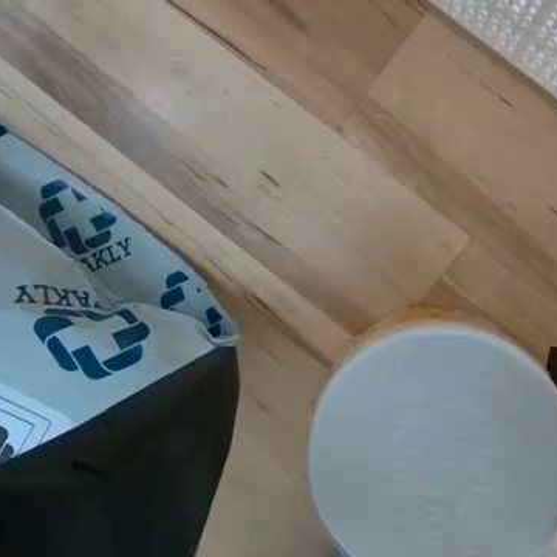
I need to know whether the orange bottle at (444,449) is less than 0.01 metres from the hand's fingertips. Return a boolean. False
